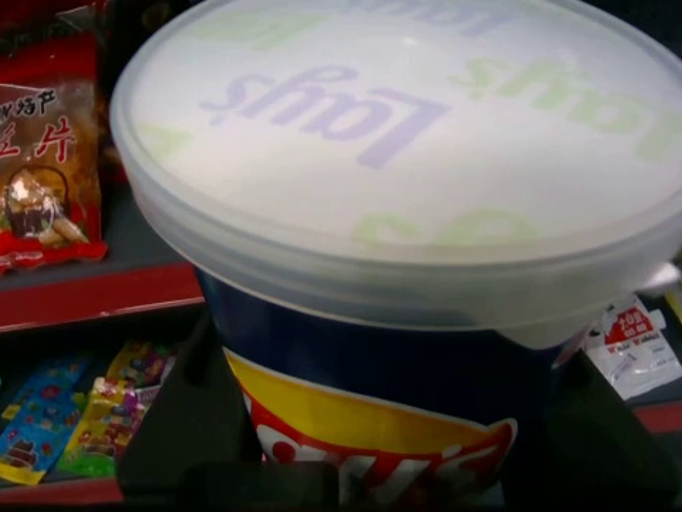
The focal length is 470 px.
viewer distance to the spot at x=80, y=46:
512 mm.
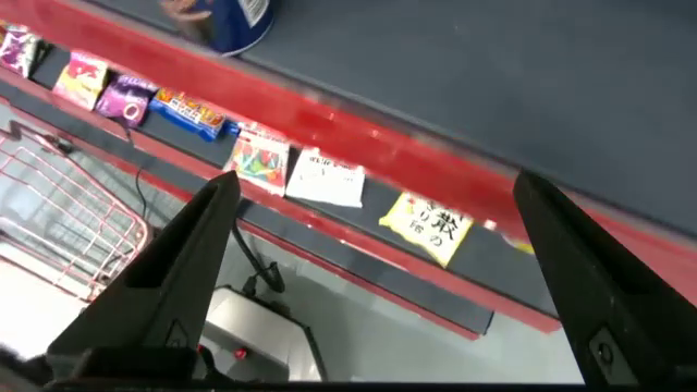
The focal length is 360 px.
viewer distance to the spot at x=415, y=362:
1069 mm.
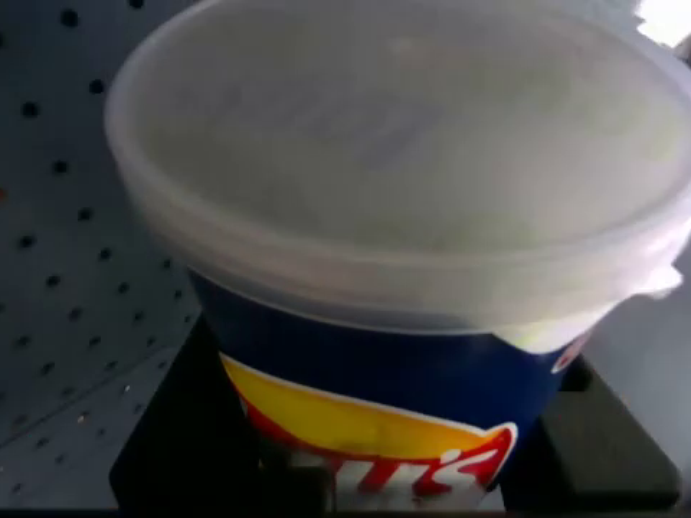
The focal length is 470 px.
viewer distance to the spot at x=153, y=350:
288 mm.
